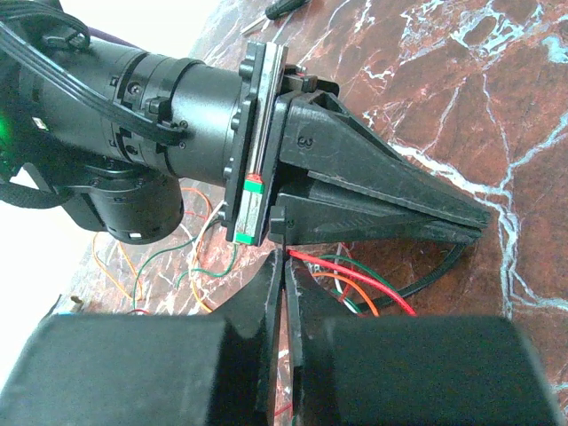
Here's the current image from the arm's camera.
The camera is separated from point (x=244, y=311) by 84 mm.
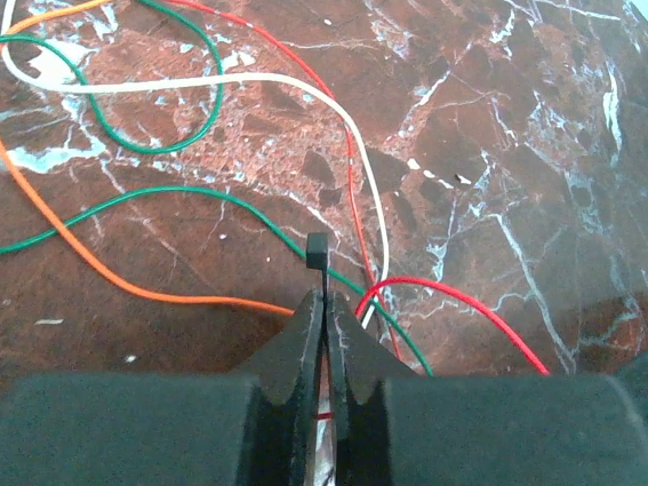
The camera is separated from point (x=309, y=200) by 176 mm.
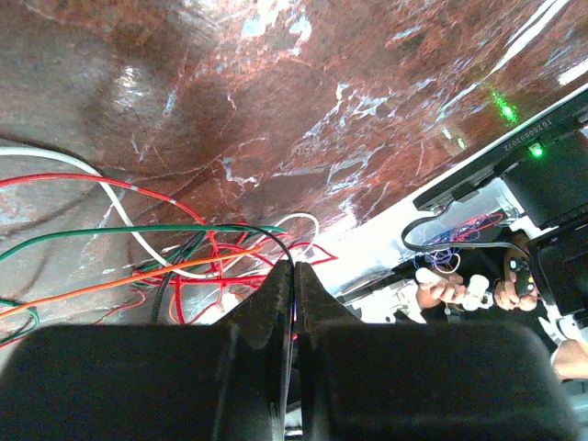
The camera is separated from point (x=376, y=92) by 136 mm.
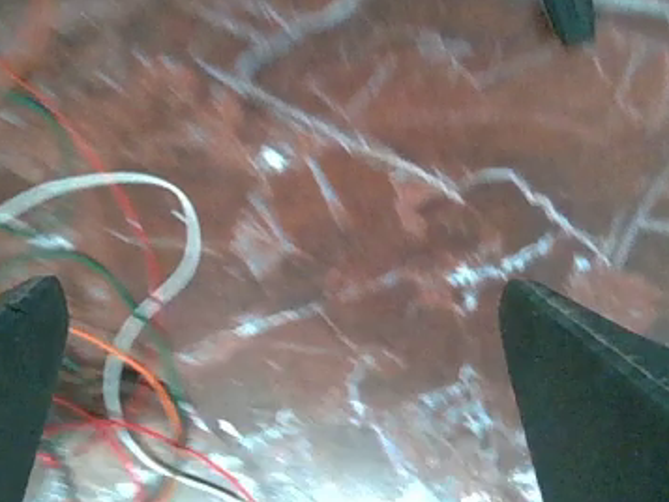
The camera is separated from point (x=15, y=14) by 333 mm.
